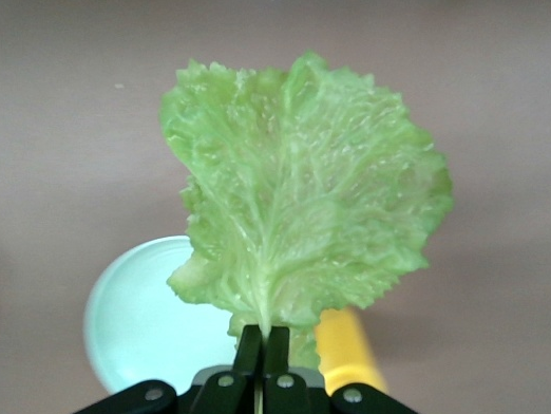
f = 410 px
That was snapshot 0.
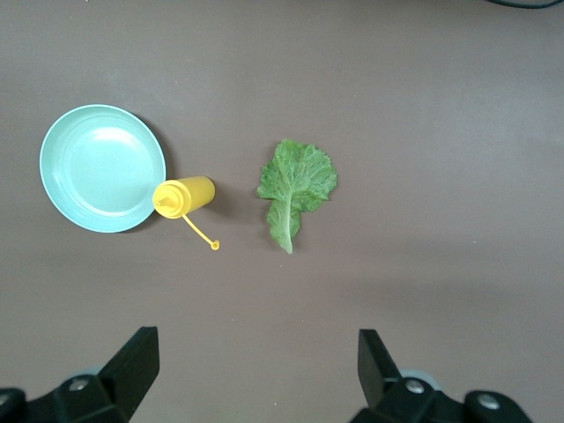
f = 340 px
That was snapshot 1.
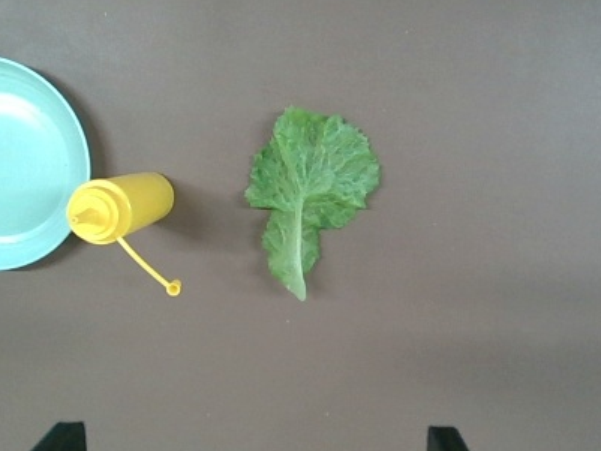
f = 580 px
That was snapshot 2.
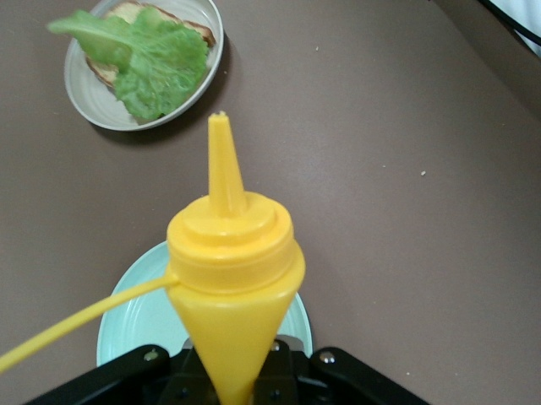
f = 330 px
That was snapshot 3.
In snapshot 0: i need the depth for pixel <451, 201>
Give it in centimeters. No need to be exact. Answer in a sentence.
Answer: The depth is 16 cm.
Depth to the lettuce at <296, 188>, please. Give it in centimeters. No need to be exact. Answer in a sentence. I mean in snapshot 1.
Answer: The depth is 53 cm.
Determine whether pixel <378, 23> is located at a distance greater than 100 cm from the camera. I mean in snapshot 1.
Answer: nope
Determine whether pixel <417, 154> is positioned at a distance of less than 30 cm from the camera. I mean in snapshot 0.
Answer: yep
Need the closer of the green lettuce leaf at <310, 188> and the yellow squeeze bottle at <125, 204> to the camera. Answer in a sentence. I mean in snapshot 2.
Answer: The yellow squeeze bottle is closest.
